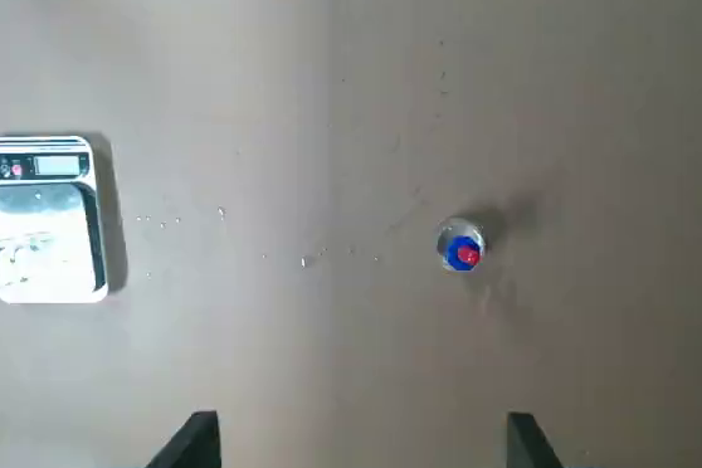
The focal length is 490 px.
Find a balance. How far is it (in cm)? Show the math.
Location: (66, 284)
Edges: (50, 135), (50, 302)
Apparent span = 302 - 135 = 167 px
Real span ≈ 20.4 cm
Distance = focal length * real span / apparent span = 490 * 20.4 / 167 = 59.9 cm
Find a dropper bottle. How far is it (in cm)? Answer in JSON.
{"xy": [462, 249], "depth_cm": 49.5}
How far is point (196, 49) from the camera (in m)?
0.57
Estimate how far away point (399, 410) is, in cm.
64.4
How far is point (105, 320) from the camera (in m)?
0.64
